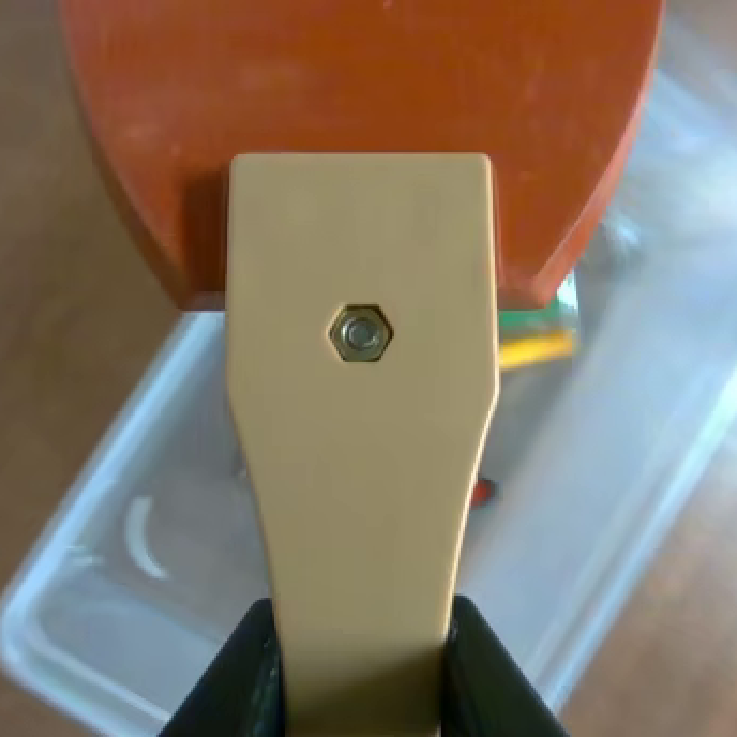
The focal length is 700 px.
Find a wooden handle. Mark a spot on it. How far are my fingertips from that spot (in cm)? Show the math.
Where the fingertips would meet: at (361, 633), depth ≈ 9.5 cm
Wooden handle: at (358, 228), depth ≈ 8.2 cm
Forward = object depth − fingertip depth = 8.2 − 9.5 = -1.3 cm
Right of the fingertips ≈ 0.0 cm
Down from the fingertips ≈ -5.2 cm
Straight-line distance = √(forward² + right² + down²) = √((-1.3)² + 0.0² + (-5.2)²) = 5.4 cm
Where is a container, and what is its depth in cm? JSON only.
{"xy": [140, 579], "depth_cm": 32.1}
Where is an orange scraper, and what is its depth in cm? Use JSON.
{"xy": [363, 148], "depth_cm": 8.5}
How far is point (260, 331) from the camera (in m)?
0.08
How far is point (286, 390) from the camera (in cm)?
8.0
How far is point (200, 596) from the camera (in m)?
0.33
